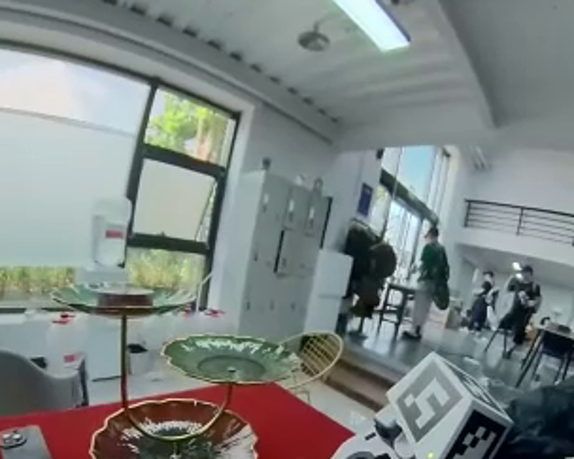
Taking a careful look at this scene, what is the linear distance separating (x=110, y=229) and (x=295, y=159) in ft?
7.21

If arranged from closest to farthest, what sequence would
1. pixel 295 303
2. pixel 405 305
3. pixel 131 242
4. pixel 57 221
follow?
pixel 57 221, pixel 131 242, pixel 295 303, pixel 405 305

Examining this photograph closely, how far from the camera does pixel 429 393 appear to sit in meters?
0.18

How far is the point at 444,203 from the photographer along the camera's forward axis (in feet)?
18.60

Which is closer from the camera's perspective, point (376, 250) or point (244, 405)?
point (244, 405)

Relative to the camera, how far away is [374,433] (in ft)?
0.72

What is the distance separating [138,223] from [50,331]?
133.2cm

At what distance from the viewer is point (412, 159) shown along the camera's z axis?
5391 millimetres

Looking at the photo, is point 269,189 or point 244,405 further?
point 269,189

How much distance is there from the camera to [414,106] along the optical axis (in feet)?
9.54

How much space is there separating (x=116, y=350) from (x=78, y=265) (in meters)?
0.99

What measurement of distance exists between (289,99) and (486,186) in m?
5.17

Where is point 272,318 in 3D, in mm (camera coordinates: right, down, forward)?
(-156, 899, 2841)

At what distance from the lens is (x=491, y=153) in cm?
616.8

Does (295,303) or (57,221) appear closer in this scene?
(57,221)

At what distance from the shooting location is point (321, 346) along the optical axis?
2.90m

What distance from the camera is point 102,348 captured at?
1847mm

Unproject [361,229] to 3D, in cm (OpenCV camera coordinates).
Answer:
(96.8, -2.3, 375.1)

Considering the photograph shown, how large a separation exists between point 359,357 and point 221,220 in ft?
7.00

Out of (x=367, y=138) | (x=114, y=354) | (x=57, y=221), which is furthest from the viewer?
(x=367, y=138)

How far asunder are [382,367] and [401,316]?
1.81 metres

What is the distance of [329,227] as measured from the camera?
12.703 ft

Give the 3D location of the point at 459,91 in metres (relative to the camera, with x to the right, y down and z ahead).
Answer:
(1.488, -1.339, 2.388)
